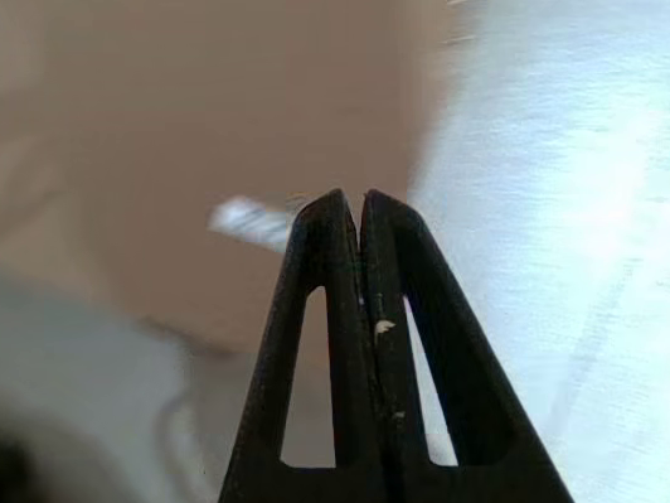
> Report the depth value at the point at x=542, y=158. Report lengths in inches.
17.5
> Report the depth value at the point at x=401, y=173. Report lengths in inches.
12.1
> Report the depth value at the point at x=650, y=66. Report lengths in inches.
16.9
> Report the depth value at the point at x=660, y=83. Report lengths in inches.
16.9
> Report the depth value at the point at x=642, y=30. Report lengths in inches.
16.7
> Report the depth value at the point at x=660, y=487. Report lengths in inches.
19.1
